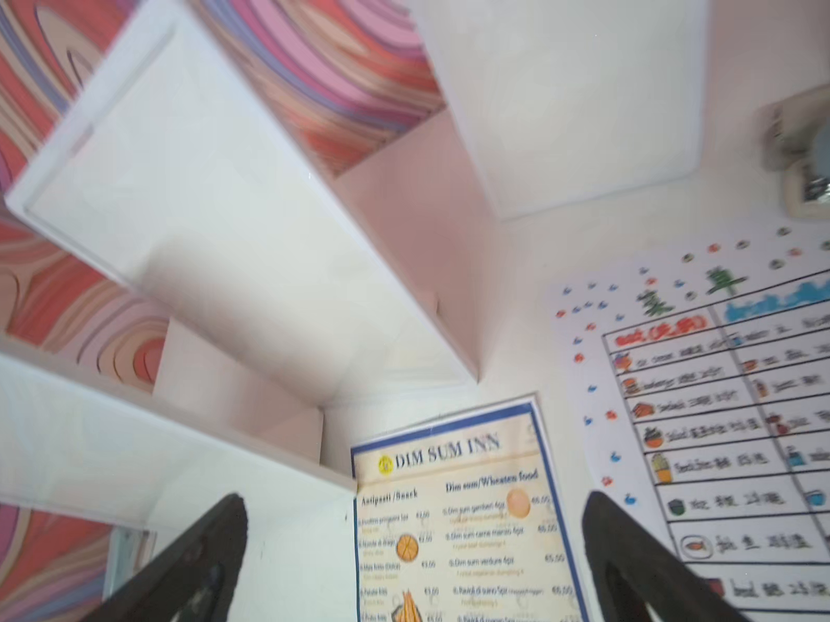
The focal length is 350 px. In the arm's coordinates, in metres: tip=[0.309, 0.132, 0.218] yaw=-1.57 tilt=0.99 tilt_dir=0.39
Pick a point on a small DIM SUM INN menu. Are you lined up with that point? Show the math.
Small DIM SUM INN menu: pixel (462, 544)
Where the gripper would land if lowered vertically: (558, 495)
Gap right in the image ≈ -0.081 m
Gap up in the image ≈ -0.036 m
Image right, in the arm's axes = (cos(yaw), sin(yaw)) = (cos(-1.57), sin(-1.57)) = (0.001, -1.000)
Image up, in the arm's axes = (-sin(yaw), cos(yaw)) = (1.000, 0.001)
Move = gap right × image right + gap up × image up = -0.081 × (0.001, -1.000) + (-0.036) × (1.000, 0.001) = (-0.036, 0.081) m
Goal = tip + move = (0.309, 0.132) + (-0.036, 0.081) = (0.273, 0.213) m
Distance to move = √((-0.036)² + 0.081²) = 0.089 m
Lined up (within 0.02 m)? 0.089 ≥ 0.02, so no
